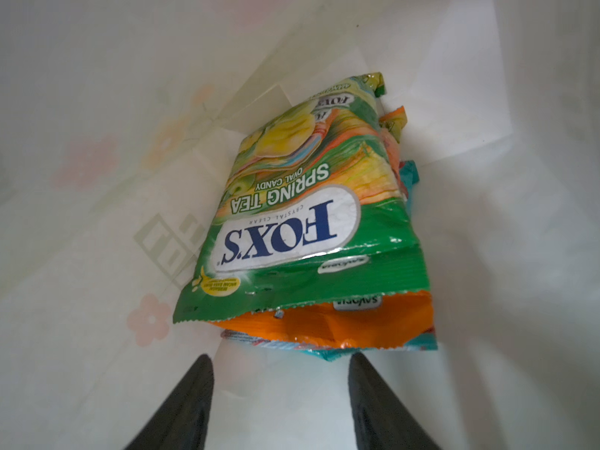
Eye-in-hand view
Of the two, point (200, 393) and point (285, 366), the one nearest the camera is point (200, 393).
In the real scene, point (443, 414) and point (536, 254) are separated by 0.10 metres, point to point.
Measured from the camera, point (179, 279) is 0.16 metres away.
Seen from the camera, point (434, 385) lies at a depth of 0.16 metres.
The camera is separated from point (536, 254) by 0.15 metres.
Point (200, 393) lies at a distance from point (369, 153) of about 0.13 metres.
